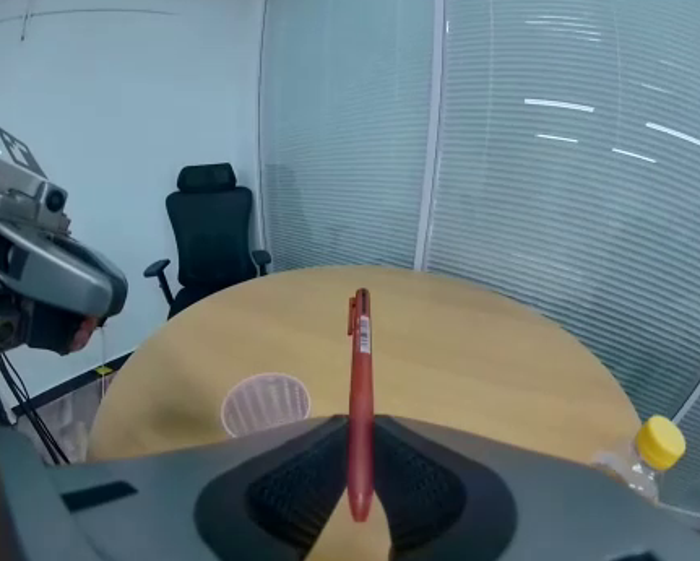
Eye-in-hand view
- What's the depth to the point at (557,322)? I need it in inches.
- 24.5 in
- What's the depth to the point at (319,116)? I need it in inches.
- 40.6 in
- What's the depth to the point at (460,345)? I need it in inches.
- 17.9 in
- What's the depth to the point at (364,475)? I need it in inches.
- 3.7 in
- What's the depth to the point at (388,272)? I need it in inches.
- 32.9 in
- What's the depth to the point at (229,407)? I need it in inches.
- 8.3 in
